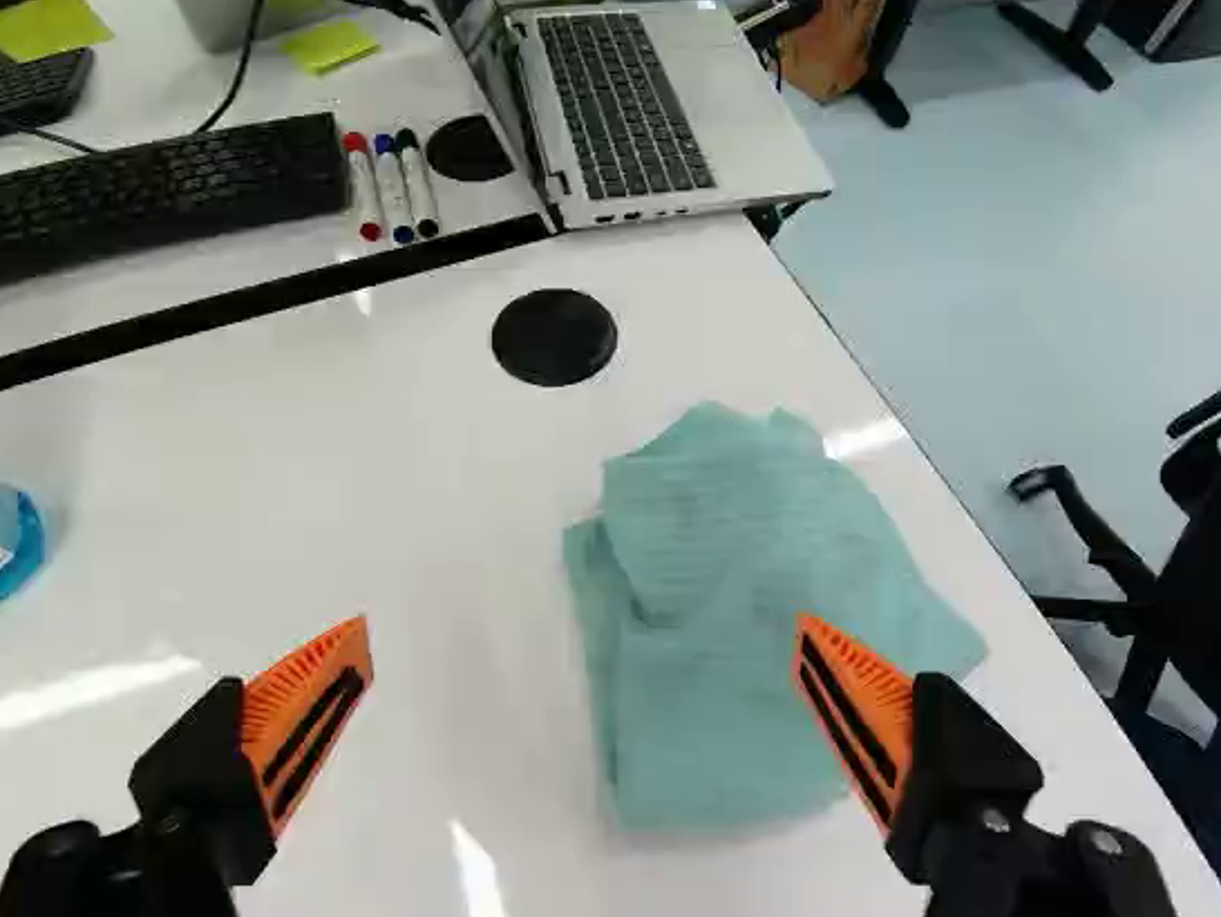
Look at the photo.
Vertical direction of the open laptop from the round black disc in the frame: up
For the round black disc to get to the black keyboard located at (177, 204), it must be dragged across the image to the left.
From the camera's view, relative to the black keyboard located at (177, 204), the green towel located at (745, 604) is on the right.
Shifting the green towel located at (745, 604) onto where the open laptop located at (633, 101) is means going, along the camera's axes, 27 mm to the left, 402 mm up and 221 mm forward.
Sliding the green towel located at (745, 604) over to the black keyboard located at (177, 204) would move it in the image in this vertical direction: up.
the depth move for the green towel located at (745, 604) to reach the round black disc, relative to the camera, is farther
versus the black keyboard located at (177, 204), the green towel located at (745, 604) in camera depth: closer
